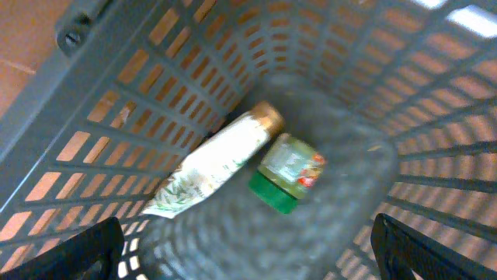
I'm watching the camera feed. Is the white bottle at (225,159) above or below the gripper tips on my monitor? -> above
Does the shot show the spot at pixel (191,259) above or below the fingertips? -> below
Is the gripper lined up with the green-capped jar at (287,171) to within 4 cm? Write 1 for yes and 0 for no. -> 0
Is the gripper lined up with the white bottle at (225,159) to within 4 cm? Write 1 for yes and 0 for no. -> 0
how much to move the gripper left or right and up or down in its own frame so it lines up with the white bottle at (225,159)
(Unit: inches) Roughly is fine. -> left: 1 in / down: 4 in
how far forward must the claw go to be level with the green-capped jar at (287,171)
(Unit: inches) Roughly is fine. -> 7 in
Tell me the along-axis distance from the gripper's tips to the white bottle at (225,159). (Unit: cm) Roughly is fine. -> 21 cm
